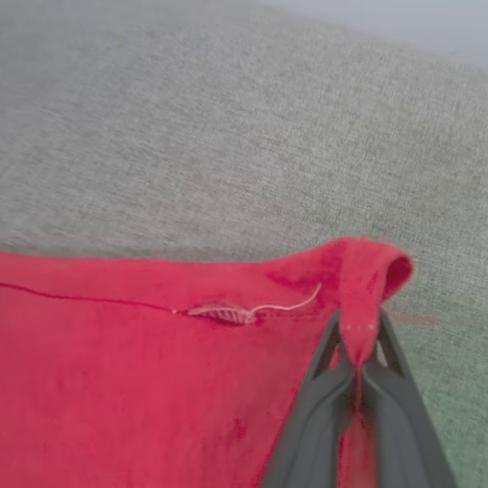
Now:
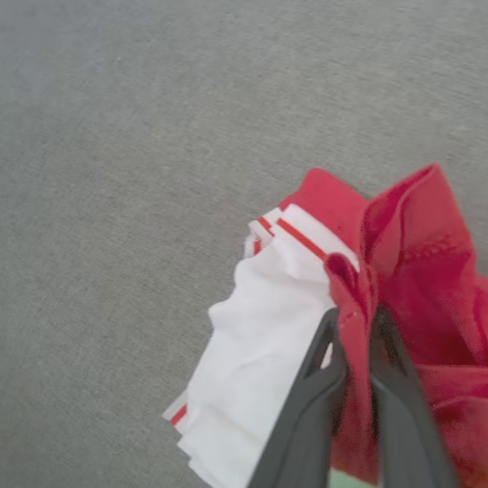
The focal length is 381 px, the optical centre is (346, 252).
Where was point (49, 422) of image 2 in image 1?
out of view
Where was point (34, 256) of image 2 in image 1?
out of view
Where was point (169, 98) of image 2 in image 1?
out of view
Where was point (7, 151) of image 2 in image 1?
out of view
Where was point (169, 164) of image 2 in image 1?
out of view
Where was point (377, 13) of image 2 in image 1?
[15, 131]
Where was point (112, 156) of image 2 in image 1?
out of view
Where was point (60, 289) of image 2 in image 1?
out of view
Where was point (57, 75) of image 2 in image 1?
out of view
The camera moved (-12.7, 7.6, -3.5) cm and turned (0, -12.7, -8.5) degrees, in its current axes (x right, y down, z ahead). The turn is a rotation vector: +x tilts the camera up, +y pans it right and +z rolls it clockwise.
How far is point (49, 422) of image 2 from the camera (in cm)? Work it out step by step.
Match in image 1: out of view, so can't triangulate
Estimated depth ~ 20.8 cm
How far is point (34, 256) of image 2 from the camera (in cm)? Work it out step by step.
Match in image 1: out of view, so can't triangulate
Estimated depth ~ 22.7 cm
